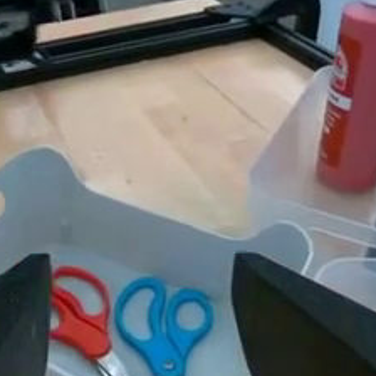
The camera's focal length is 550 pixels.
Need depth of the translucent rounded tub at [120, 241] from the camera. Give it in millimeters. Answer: I'd say 361 mm.
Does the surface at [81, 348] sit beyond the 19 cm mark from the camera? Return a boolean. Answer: true
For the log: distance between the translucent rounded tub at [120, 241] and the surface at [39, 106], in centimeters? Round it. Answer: Straight line: 26 cm.
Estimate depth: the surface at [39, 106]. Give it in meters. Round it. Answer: The depth is 0.56 m.
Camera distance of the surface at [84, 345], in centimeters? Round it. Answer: About 32 cm from the camera.
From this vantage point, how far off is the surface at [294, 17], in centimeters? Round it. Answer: I'd estimate 72 cm.
